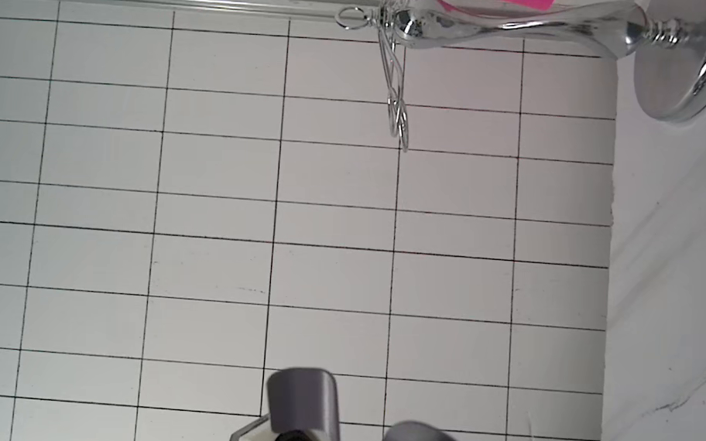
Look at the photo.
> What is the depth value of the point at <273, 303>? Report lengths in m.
0.720 meters
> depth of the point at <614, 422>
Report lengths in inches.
23.0 inches
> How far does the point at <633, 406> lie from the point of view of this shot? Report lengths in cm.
54.9 centimeters
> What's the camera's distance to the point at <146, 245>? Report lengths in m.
0.738 meters
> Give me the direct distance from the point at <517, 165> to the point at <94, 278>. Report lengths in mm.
617 millimeters
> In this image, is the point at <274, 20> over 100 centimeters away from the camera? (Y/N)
N
